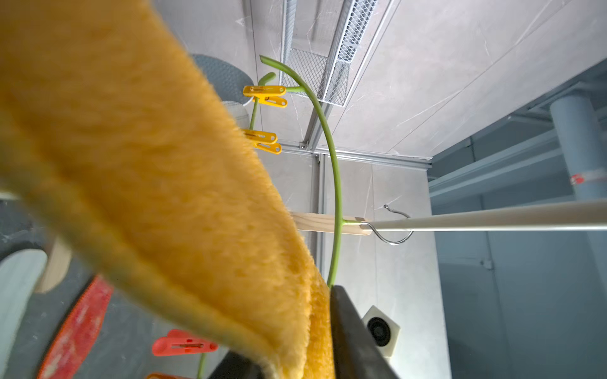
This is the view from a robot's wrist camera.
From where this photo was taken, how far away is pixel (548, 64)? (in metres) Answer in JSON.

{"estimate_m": 0.465}

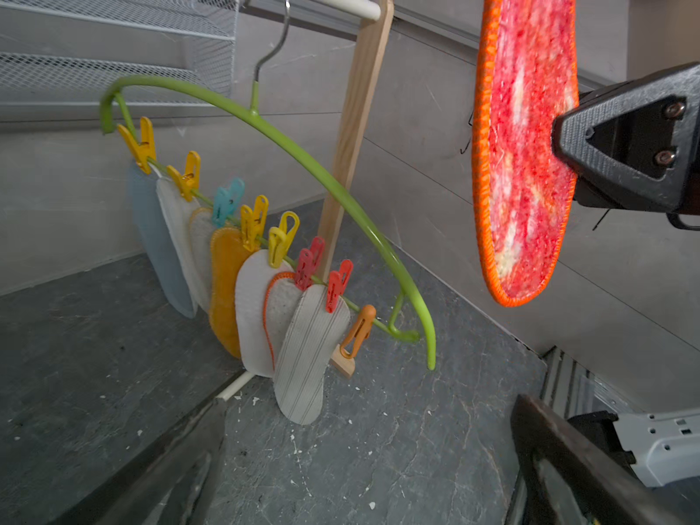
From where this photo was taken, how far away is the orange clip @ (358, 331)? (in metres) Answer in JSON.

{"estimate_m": 0.271}

